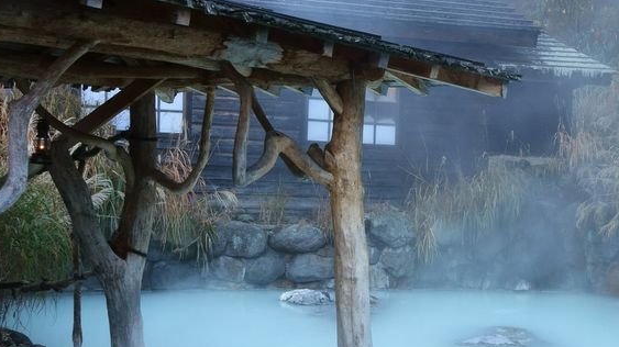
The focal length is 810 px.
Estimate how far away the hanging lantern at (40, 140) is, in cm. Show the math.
Opposite edges: (44, 118), (38, 164)
True size ≈ 30.4 cm
Size in pixels = √((44 - 38)² + (164 - 118)²) = 46 px
Depth = focal length · true size / size in pixels = 810 · 30.4 / 46 = 535.3 cm
